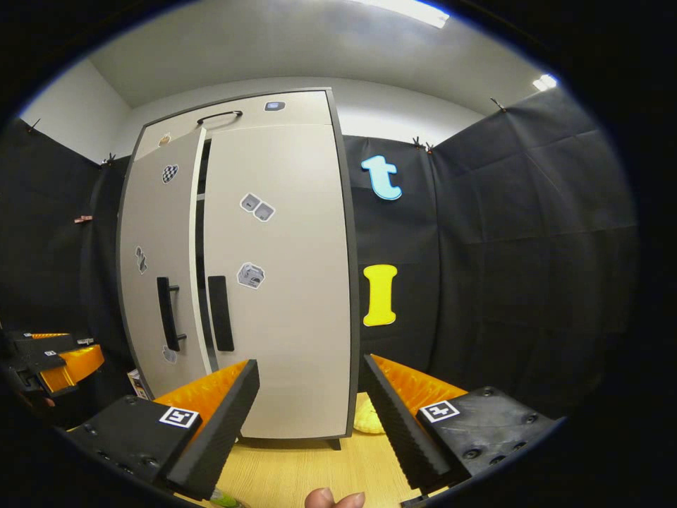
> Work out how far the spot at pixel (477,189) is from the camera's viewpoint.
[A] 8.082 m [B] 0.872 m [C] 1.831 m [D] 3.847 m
B
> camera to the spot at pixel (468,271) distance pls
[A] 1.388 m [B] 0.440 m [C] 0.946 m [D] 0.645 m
C
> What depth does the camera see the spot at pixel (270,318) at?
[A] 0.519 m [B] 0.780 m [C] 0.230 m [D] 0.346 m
D
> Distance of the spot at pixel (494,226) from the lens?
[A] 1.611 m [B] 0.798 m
B
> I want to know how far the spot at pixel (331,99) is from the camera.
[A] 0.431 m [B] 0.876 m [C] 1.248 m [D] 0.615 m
A
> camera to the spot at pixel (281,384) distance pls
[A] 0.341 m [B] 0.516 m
A
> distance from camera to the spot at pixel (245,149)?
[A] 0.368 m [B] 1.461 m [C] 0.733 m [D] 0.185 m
A
